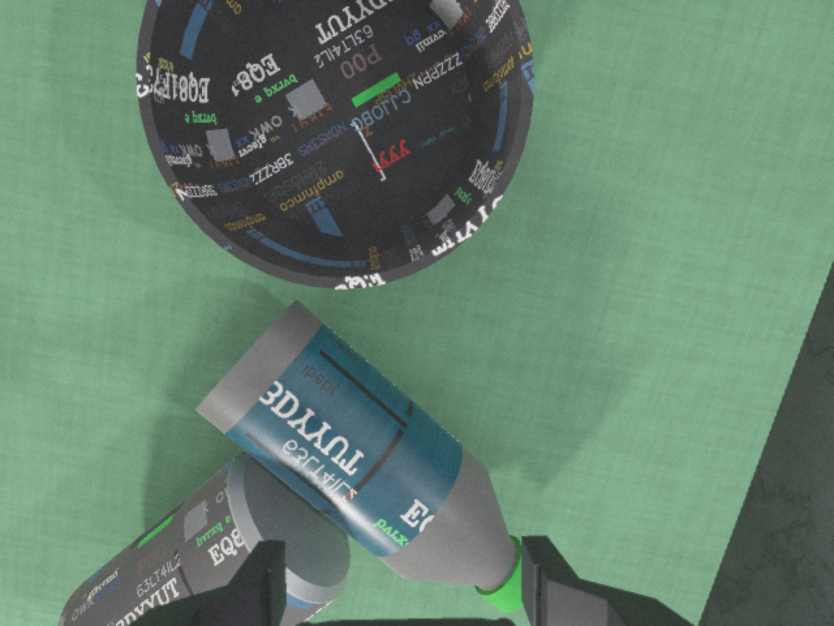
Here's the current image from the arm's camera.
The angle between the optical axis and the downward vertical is 13 degrees.
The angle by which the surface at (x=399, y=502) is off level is 12 degrees.
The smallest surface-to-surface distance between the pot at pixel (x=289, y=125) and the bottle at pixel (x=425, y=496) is 0.014 m.
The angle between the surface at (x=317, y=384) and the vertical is 52 degrees.
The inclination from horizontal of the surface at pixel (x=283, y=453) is 18 degrees.
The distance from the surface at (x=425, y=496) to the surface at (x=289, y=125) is 0.164 m.
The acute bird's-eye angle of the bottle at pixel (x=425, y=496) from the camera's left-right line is 43 degrees.
